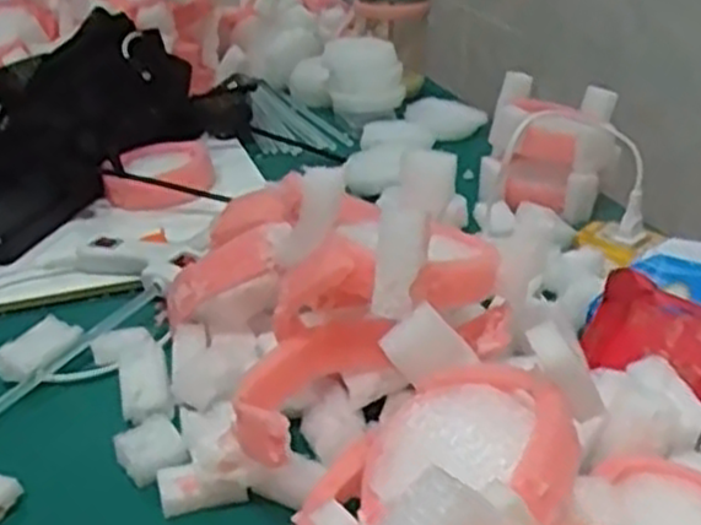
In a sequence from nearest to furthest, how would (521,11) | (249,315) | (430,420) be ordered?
(430,420) < (249,315) < (521,11)

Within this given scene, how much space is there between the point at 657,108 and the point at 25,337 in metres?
0.722

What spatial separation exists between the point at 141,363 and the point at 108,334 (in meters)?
0.059

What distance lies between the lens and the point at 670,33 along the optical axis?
3.261 ft

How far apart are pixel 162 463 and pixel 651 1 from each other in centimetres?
77.1

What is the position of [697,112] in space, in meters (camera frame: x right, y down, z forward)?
(0.358, -0.155, 0.959)

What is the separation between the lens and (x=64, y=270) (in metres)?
0.717

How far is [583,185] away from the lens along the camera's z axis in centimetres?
79.4

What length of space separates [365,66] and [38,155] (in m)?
0.366

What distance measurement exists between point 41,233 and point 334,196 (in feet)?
1.118

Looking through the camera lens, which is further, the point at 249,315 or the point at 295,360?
the point at 249,315

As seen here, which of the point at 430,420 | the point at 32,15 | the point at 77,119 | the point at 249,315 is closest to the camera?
the point at 430,420

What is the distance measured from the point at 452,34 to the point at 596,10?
230 millimetres

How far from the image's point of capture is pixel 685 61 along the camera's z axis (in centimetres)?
97.6

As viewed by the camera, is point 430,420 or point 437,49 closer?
point 430,420

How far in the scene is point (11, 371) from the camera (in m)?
0.606

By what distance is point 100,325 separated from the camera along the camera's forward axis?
64.1cm

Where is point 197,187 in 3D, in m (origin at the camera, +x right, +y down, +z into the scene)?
(-0.144, -0.071, 0.854)

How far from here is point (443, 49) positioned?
128.6cm

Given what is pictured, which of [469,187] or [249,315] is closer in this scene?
[249,315]

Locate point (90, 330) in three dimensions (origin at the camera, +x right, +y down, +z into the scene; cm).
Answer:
(-18.3, 4.8, 63.5)

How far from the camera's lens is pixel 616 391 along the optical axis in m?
0.504

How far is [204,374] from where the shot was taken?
0.547 m
